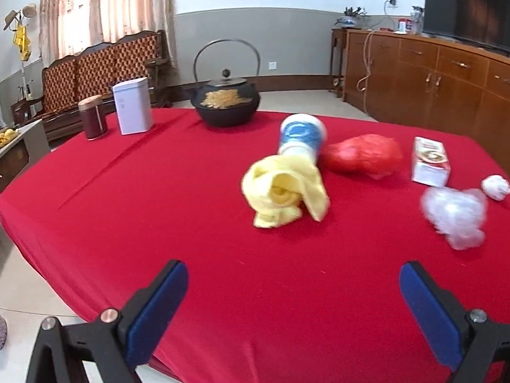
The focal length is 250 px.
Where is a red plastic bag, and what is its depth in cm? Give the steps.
Position in the image: (362, 155)
Edges: (359, 174), (366, 134)
Size in the image = sqrt((366 - 359)**2 + (174 - 134)**2) = 41 px
True size ~ 5.8 cm
Distance from the camera = focal length * true size / size in the image = 250 * 5.8 / 41 = 35.4 cm
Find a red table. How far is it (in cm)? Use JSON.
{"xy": [175, 230], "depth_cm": 26.2}
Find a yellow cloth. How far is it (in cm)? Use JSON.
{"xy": [283, 192], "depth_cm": 25.9}
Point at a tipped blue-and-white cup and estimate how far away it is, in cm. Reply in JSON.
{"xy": [300, 136], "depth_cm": 34.8}
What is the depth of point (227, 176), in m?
0.359
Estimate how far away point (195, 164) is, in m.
0.387
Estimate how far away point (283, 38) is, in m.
2.338
